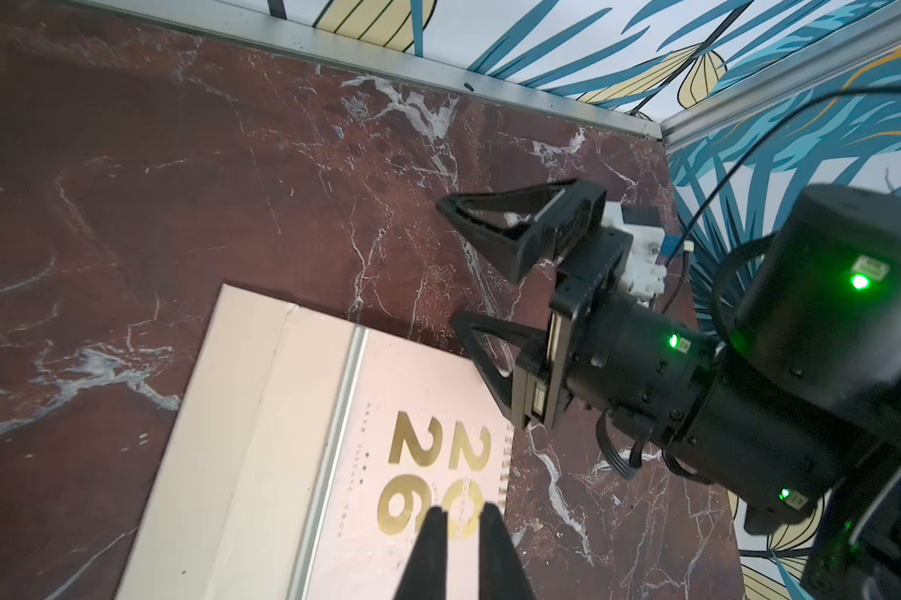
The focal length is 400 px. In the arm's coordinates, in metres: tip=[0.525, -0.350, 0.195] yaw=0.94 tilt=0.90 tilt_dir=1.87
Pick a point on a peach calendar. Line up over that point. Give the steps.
Peach calendar: at (263, 464)
Going straight down, the gripper lands at: (284, 442)
Error right in the image ≈ -0.011 m
Error up in the image ≈ -0.010 m
Image right, in the arm's axes = (cos(yaw), sin(yaw)) = (cos(0.94), sin(0.94)) = (0.590, 0.808)
Image up, in the arm's axes = (-sin(yaw), cos(yaw)) = (-0.808, 0.590)
Move = error right × image right + error up × image up = -0.011 × (0.590, 0.808) + (-0.010) × (-0.808, 0.590) = (0.002, -0.015) m
New position = tip + move = (0.525, -0.350) + (0.002, -0.015) = (0.527, -0.365) m
Distance to move = √(0.002² + (-0.015)²) = 0.015 m
Lined up already (within 0.02 m)? 0.015 < 0.02, so yes
